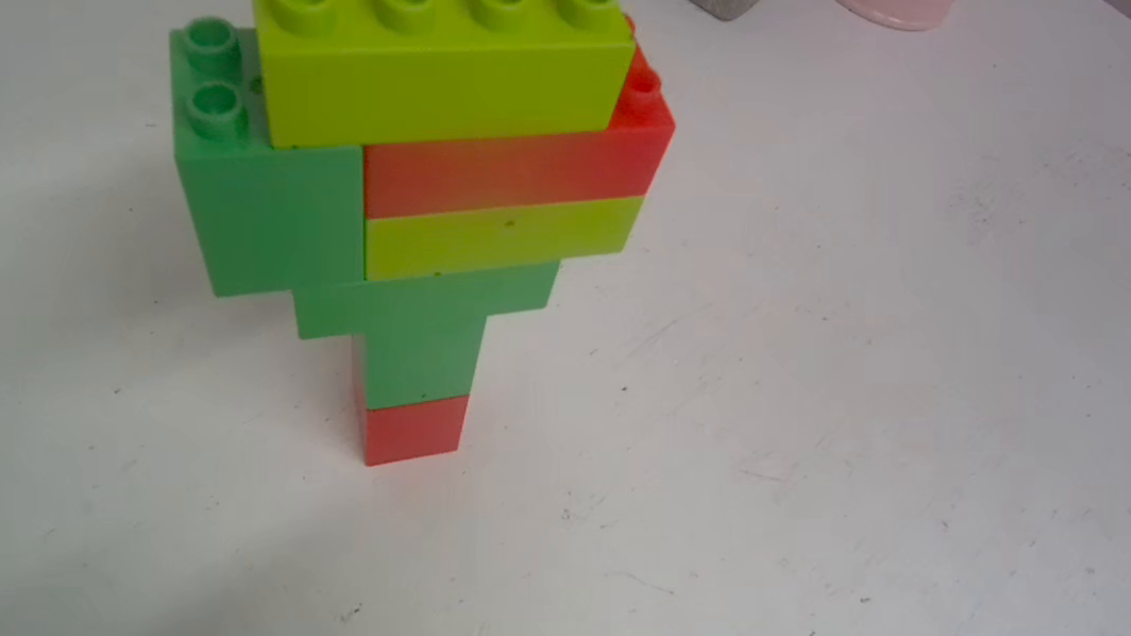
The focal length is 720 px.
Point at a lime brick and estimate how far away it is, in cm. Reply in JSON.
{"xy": [457, 31], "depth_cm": 11.7}
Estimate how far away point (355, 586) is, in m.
0.221
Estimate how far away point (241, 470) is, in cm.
23.3
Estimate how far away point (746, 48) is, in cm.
40.1
